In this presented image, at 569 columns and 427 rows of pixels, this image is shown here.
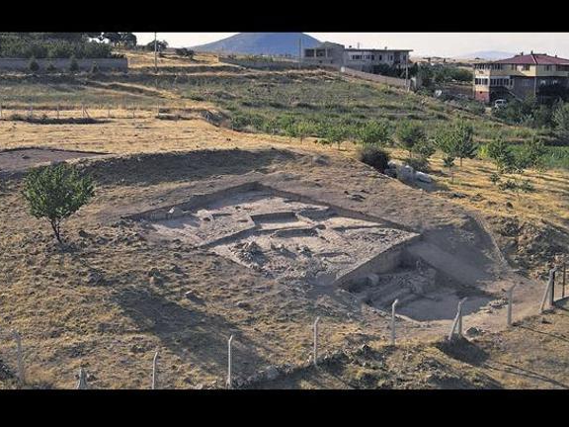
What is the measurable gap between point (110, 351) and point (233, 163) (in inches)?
549

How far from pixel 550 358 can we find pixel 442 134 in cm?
2652

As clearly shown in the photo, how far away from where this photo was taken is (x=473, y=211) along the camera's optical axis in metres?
22.9

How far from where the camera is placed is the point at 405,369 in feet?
42.6

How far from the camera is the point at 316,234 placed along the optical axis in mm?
20366

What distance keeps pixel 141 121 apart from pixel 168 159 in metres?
13.0

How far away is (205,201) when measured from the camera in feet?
73.4

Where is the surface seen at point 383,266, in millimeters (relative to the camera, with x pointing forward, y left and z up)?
(19323, -2719, -1448)

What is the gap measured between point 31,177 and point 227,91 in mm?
44378

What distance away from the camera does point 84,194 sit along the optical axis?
17856mm

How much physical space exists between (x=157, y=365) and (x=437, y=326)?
256 inches

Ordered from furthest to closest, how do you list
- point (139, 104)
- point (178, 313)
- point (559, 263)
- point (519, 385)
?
point (139, 104)
point (559, 263)
point (178, 313)
point (519, 385)

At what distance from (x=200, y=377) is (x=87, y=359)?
218 cm

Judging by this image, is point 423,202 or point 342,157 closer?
point 423,202

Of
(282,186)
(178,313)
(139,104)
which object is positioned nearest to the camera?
(178,313)

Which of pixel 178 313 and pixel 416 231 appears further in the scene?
pixel 416 231

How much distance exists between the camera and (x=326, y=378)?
12494mm

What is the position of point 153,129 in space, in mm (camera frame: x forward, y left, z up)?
(33975, 6348, 4048)

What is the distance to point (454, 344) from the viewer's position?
14297 millimetres

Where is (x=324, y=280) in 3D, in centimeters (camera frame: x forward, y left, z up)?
(1743, -99, -165)

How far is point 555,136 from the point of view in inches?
2104

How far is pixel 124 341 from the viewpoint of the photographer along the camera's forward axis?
13.6m

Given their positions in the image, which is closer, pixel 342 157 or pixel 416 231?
pixel 416 231
